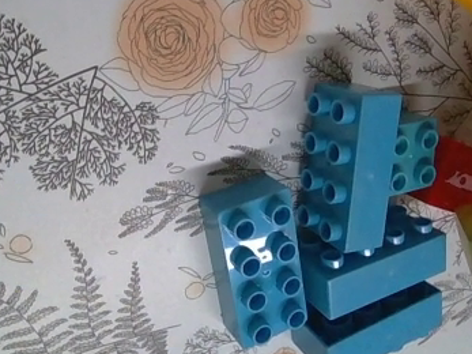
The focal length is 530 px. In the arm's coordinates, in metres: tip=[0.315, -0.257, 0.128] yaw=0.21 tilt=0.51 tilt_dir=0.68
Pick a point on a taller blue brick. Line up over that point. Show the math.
Taller blue brick: pixel (350, 140)
Going straight down, the gripper lands at: (97, 175)
Gap right in the picture ≈ 0.091 m
Gap up in the picture ≈ 0.007 m
Picture right, in the arm's axes = (cos(yaw), sin(yaw)) = (cos(0.21), sin(0.21)) = (0.978, 0.208)
Picture up, in the arm's axes = (-sin(yaw), cos(yaw)) = (-0.208, 0.978)
Move = gap right * picture right + gap up * picture up = 0.091 * (0.978, 0.208) + 0.007 * (-0.208, 0.978) = (0.088, 0.026) m
Goal = tip + move = (0.315, -0.257) + (0.088, 0.026) = (0.403, -0.231) m
Distance to move = sqrt(0.088^2 + 0.026^2) = 0.092 m
Lined up before the move (within 0.02 m)? 0.092 >= 0.02, so no
